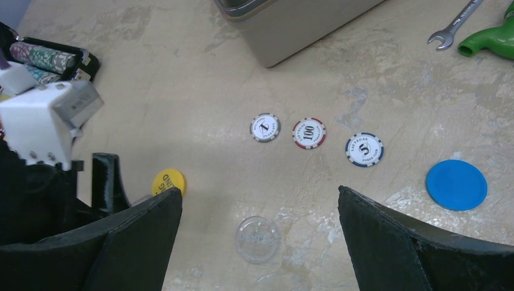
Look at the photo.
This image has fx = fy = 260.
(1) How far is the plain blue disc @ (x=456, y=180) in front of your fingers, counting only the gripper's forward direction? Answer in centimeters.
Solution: 7.0 cm
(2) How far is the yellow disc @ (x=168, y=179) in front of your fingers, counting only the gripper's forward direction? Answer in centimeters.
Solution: 13.0 cm
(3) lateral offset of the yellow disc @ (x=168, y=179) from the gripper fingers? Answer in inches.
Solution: left: 4.8 in
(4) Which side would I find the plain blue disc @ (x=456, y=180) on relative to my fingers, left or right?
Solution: right
